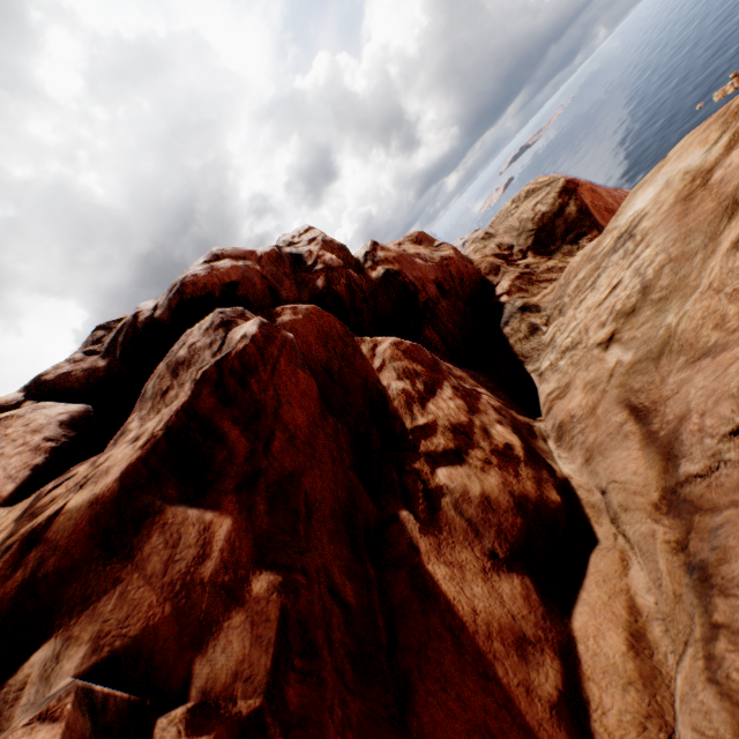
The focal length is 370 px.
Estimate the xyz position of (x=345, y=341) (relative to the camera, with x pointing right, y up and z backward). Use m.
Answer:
(-0.75, 0.89, -11.65)

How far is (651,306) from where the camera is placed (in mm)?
8172

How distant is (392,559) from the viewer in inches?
251

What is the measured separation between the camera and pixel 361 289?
1494 cm

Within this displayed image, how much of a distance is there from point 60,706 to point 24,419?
7.64 m

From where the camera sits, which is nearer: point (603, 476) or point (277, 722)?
point (277, 722)

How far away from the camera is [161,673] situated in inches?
144

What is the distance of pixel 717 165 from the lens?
773 centimetres

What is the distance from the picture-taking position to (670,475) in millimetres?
5840

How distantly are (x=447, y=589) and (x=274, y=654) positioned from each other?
298 cm

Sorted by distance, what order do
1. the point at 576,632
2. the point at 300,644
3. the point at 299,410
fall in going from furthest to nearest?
1. the point at 299,410
2. the point at 576,632
3. the point at 300,644

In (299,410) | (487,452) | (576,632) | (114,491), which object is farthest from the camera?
(487,452)

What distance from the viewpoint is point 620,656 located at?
5172 mm

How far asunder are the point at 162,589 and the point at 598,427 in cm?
882

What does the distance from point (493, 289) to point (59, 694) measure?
18755mm

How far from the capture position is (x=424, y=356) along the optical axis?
11.2 m

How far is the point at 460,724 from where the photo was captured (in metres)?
4.48

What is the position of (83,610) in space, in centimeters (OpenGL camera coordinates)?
(-301, -253, -389)

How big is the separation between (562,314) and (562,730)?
11018mm

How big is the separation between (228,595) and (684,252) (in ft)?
34.0

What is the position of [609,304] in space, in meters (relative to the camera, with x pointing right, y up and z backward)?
(6.35, 1.73, -9.80)

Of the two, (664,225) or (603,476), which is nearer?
(603,476)

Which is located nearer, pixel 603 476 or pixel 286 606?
pixel 286 606
